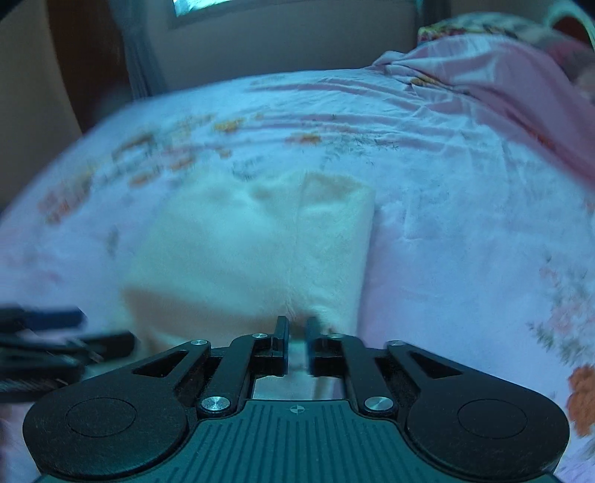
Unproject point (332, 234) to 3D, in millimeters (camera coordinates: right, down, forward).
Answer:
(24, -15, 180)

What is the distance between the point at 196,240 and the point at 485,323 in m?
0.233

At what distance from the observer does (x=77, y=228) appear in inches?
13.07

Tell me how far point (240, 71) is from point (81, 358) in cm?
184.1

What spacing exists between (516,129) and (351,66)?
132.8 cm

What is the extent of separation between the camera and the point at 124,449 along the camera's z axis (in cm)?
3.6

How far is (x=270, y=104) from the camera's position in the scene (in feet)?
1.834

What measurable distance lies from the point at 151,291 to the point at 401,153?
331mm

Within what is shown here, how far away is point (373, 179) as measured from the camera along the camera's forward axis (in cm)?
29.9

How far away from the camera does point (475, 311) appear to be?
0.580 feet

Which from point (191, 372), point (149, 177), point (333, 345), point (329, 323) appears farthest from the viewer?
point (149, 177)

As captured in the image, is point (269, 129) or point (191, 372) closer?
point (191, 372)

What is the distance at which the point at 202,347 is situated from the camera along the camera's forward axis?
0.081 meters

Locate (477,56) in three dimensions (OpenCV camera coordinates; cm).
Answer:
(38.8, -42.9, 37.9)

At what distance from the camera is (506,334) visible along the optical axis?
6.24 inches

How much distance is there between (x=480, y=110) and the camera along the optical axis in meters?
0.406

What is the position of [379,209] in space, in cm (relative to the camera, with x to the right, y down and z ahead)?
(8.2, -4.6, 26.2)

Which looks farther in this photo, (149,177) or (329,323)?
(149,177)

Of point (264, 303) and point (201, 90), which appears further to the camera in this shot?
point (201, 90)

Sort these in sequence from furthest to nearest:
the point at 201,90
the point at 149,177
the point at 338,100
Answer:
the point at 201,90, the point at 338,100, the point at 149,177

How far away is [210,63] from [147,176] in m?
1.559

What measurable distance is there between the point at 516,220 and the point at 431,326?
0.181m

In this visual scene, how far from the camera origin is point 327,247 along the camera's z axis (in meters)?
0.170
